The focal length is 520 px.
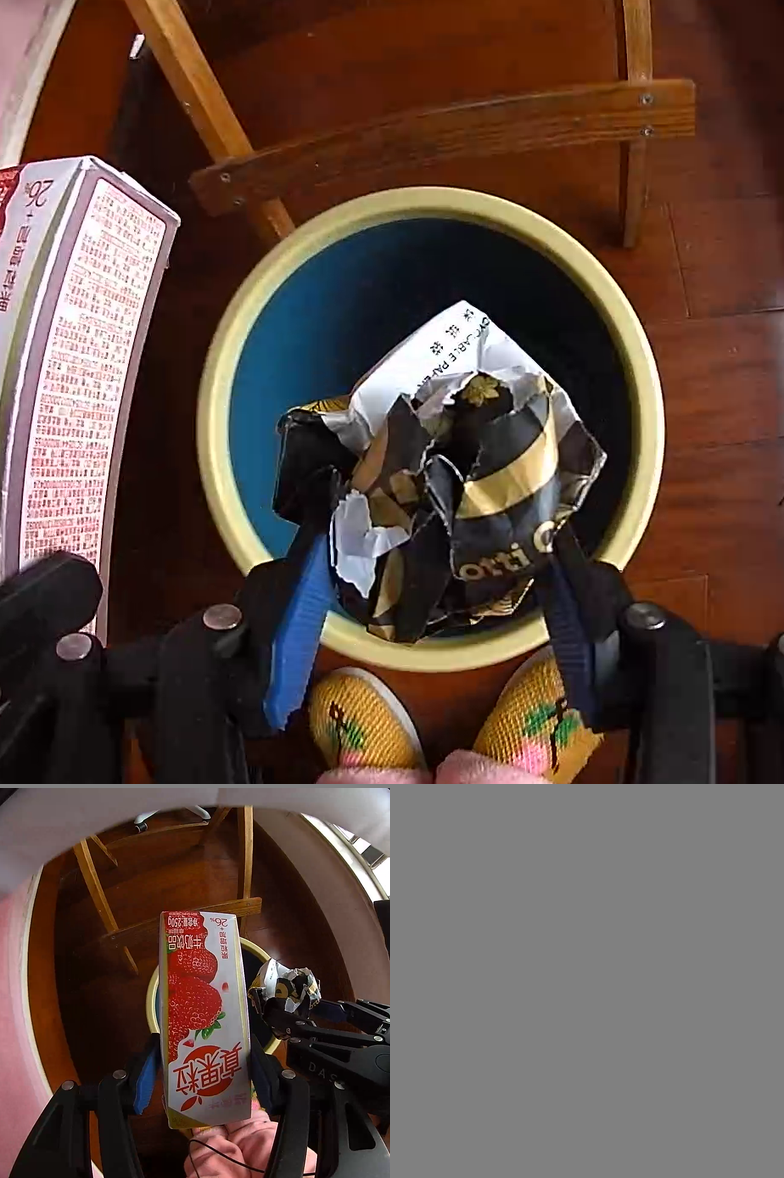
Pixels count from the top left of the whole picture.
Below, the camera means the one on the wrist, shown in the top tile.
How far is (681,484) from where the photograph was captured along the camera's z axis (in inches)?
17.88

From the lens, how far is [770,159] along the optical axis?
435mm

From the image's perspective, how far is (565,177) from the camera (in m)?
0.504

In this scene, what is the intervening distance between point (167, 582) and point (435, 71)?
762 millimetres

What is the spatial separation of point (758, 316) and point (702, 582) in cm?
28.2

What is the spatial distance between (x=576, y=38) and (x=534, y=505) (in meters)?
0.673

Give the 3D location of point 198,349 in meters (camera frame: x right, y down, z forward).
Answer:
(-0.247, -0.052, 0.636)

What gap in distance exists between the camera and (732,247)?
0.449 m

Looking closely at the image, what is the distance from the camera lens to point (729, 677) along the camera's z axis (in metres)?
0.067

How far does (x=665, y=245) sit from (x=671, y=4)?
365 millimetres

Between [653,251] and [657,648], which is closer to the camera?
[657,648]

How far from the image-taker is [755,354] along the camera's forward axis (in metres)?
0.438

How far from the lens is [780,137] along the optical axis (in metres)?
0.431

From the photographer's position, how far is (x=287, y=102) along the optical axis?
65.1 centimetres

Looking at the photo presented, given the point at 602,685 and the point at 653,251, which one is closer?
the point at 602,685

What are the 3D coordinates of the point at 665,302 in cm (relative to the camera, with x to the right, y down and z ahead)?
(27.2, -9.0, 47.0)

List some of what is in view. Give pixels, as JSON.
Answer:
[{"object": "crumpled wrapper", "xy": [460, 489]}, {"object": "bin", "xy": [316, 251]}]

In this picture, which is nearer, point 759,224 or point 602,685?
point 602,685
